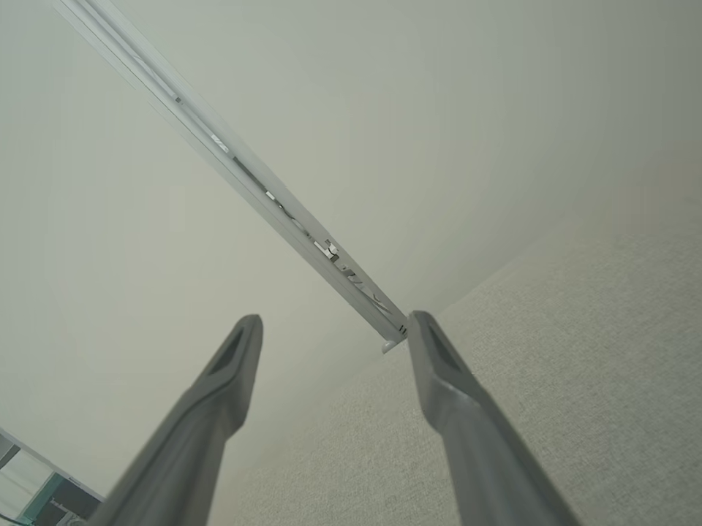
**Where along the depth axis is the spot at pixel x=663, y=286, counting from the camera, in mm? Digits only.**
273

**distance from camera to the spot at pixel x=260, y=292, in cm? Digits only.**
75.7

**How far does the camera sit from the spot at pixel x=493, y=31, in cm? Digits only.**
61.8

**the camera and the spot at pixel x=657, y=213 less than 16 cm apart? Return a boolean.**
False

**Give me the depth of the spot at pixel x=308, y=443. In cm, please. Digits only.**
44.7

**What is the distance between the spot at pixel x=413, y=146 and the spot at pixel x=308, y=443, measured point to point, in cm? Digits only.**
52.8

